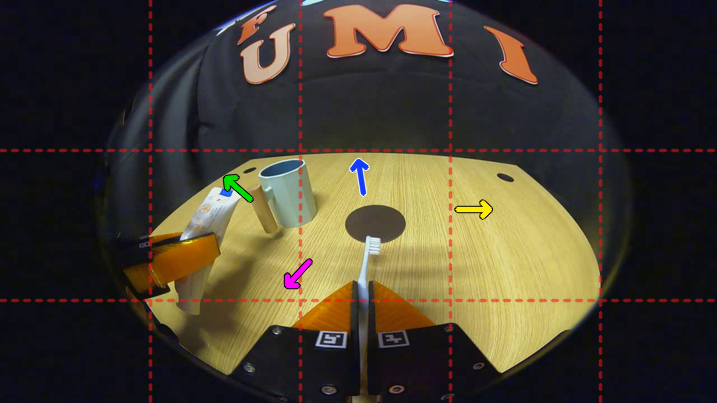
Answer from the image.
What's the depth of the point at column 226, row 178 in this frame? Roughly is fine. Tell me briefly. Estimated at 51 cm.
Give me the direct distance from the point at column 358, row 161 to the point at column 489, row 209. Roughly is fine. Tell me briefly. Estimated: 37 cm.
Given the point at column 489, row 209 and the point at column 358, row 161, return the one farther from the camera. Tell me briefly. The point at column 358, row 161 is the more distant one.
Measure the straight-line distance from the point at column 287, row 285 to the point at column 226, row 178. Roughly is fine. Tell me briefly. Estimated: 57 cm.
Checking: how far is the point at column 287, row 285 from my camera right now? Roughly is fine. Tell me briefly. Depth: 18 cm.
